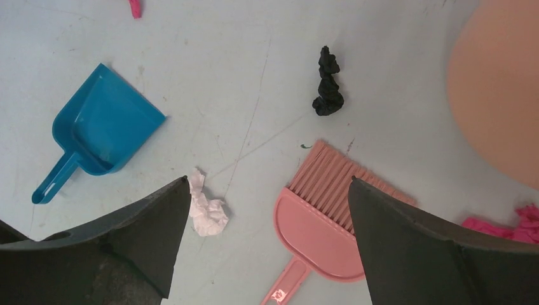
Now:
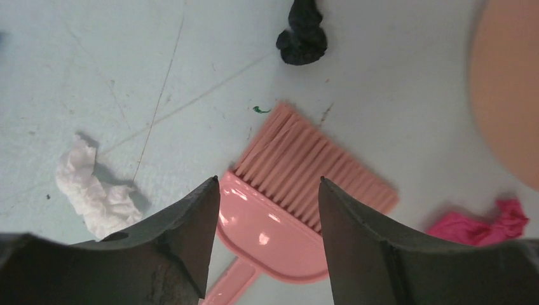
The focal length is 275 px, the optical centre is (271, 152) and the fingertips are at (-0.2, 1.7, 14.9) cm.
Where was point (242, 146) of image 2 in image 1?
[294, 171]
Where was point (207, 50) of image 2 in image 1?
[271, 114]
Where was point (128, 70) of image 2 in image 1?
[227, 129]
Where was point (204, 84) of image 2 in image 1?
[269, 133]
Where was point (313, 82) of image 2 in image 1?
[338, 126]
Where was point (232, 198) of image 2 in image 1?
[287, 207]
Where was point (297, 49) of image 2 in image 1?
[323, 105]
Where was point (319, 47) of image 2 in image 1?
[338, 103]
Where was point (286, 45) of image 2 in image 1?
[317, 104]
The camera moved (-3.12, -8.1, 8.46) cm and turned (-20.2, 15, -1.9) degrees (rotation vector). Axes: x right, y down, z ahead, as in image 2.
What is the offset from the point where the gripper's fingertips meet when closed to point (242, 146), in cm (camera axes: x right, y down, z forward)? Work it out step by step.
Match in image 1: (294, 171)
Lens distortion: small
With the camera's turn undone = (294, 171) rotated by (20.2, -15, 1.9) degrees = (221, 70)
Disparity in y = 70 − 146 = -76 px
Pixels from centre = 70 − 152 = -82 px
Depth = (focal length × move down − pixels from centre × move ahead) ÷ disparity = (275 × (-8.1) − (-82) × 8.46) ÷ (-76) = (-2227.5 − (-693.72)) ÷ (-76) = -1533.78 ÷ (-76) = 20.2 cm
Right of the camera = (x − centre x) × depth ÷ focal length = (242 − 271) × 20.2 ÷ 275 = -2.1 cm
Down from the camera = (y − centre y) × depth ÷ focal length = (146 − 152) × 20.2 ÷ 275 = -0.4 cm
From the fingertips = (right, down, depth) − fingertips = (-2.1, -0.4, 20.2) − (-0.2, 1.7, 14.9) = (-1.9, -2.1, 5.3) cm
Would closing now pinch that exact spot? no
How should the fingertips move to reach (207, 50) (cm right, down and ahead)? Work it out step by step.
Match in image 1: (271, 114)
Lens distortion: small
With the camera's turn undone = (271, 114) rotated by (20.2, -15, 1.9) degrees = (195, 0)
Disparity in y = 0 − 50 = -50 px
Pixels from centre = 0 − 152 = -152 px
Depth = (focal length × move down − pixels from centre × move ahead) ÷ disparity = (275 × (-8.1) − (-152) × 8.46) ÷ (-50) = (-2227.5 − (-1285.92)) ÷ (-50) = -941.58 ÷ (-50) = 18.8 cm
Right of the camera = (x − centre x) × depth ÷ focal length = (207 − 271) × 18.8 ÷ 275 = -4.4 cm
Down from the camera = (y − centre y) × depth ÷ focal length = (50 − 152) × 18.8 ÷ 275 = -7.0 cm
From the fingertips = (right, down, depth) − fingertips = (-4.4, -7.0, 18.8) − (-0.2, 1.7, 14.9) = (-4.2, -8.7, 3.9) cm
Would closing now pinch that exact spot? no
